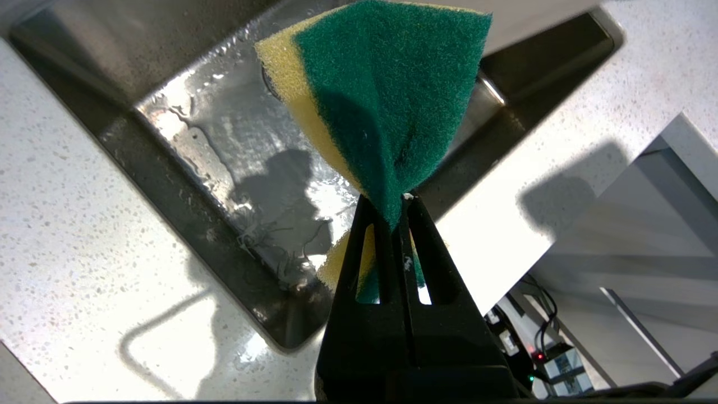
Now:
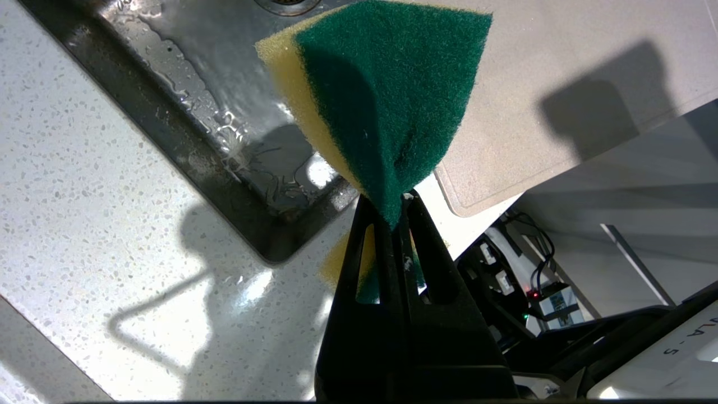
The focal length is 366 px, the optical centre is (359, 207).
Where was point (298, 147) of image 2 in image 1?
[309, 223]
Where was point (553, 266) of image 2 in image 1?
[557, 325]
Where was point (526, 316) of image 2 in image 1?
[532, 378]
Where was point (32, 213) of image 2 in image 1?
[75, 308]
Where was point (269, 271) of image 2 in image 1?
[283, 360]
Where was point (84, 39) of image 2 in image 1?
[121, 130]
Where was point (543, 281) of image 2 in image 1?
[547, 342]
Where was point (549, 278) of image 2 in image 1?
[553, 338]
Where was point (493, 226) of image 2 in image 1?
hidden
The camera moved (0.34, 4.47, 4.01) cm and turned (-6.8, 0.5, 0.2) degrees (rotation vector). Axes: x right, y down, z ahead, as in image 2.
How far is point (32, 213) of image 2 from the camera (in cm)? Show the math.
Same point in image 1: (75, 308)
Lens distortion: small
Corrected for the turn = (75, 308) rotated by (6.8, -0.5, -0.2) degrees = (77, 264)
Parallax in y = 264 - 213 = 51 px
Pixels from centre = 264 - 207 = 57 px
Depth = (focal length · move down - pixels from centre · move ahead) / parallax = (366 · 4.47 - 57 · 4.01) / 51 = (1636.02 - 228.57) / 51 = 1407.45 / 51 = 27.6 cm
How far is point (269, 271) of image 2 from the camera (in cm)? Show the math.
Same point in image 1: (283, 360)
Lens distortion: small
Corrected for the turn = (283, 360) rotated by (6.8, -0.5, -0.2) degrees = (283, 312)
Parallax in y = 312 - 271 = 41 px
Pixels from centre = 312 - 207 = 105 px
Depth = (focal length · move down - pixels from centre · move ahead) / parallax = (366 · 4.47 - 105 · 4.01) / 41 = (1636.02 - 421.05) / 41 = 1214.97 / 41 = 29.6 cm
